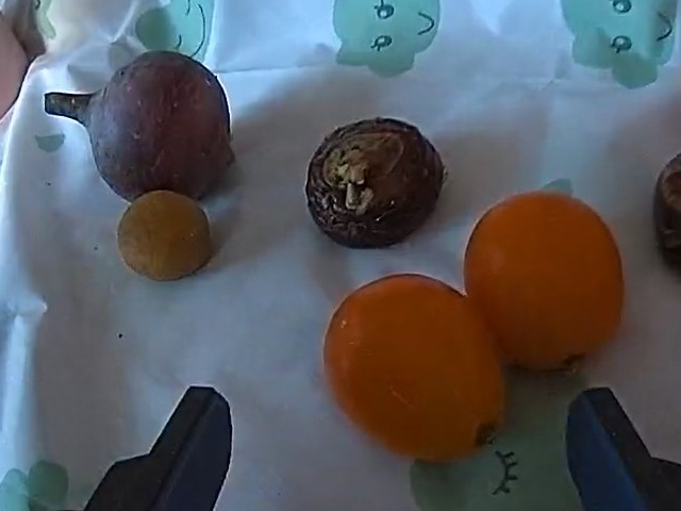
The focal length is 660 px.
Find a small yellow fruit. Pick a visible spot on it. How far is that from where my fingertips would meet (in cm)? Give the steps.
Where the fingertips would meet: at (400, 410), depth ≈ 12.9 cm
Small yellow fruit: at (160, 238), depth ≈ 17.2 cm
Ahead = object depth − fingertip depth = 17.2 − 12.9 = 4.3 cm
Right of the fingertips ≈ -6.6 cm
Down from the fingertips ≈ -3.4 cm
Distance = √(ahead² + right² + down²) = √(4.3² + (-6.6)² + (-3.4)²) = 8.6 cm
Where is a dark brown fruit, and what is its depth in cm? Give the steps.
Position in the image: (372, 181)
Opposite edges: (306, 183), (442, 183)
Apparent size = 442 − 306 = 136 px
Real size ≈ 3.7 cm
Distance = focal length × real size / apparent size = 660 × 3.7 / 136 = 18.0 cm
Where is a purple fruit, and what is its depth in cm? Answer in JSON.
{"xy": [153, 124], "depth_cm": 17.8}
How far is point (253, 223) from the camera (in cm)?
19.6
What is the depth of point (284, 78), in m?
0.246
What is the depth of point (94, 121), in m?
0.183
